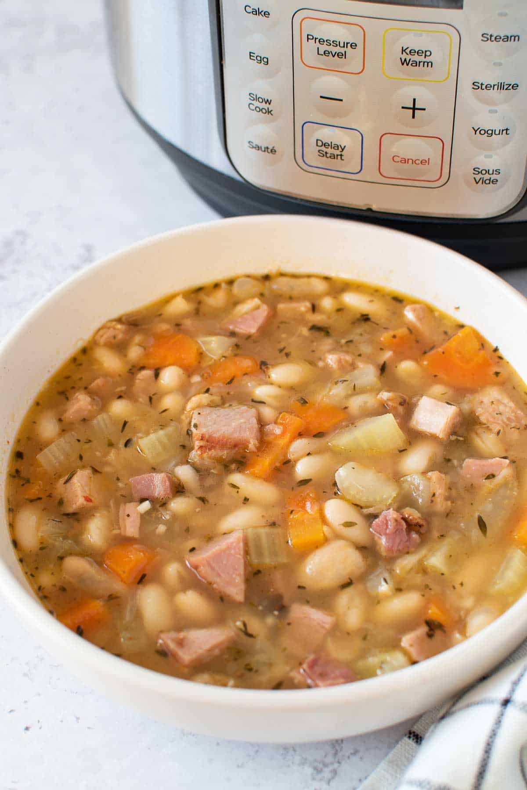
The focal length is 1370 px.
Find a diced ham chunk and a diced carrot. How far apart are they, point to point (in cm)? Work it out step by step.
Diced ham chunk: at (196, 644), depth ≈ 37.3 cm
Diced carrot: at (461, 360), depth ≈ 45.2 cm
Difference across the image ≈ 11.5 cm
Depth difference = 45.2 - 37.3 = 7.9 cm
Distance = √(difference across the image² + depth difference²) = √(11.5² + 7.9²) = 14.0 cm
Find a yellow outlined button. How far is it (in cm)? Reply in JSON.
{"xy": [416, 55], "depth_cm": 41.2}
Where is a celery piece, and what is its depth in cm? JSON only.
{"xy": [370, 436], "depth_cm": 42.6}
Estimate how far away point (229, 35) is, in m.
0.432
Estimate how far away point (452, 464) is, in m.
0.420
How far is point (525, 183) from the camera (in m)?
0.438
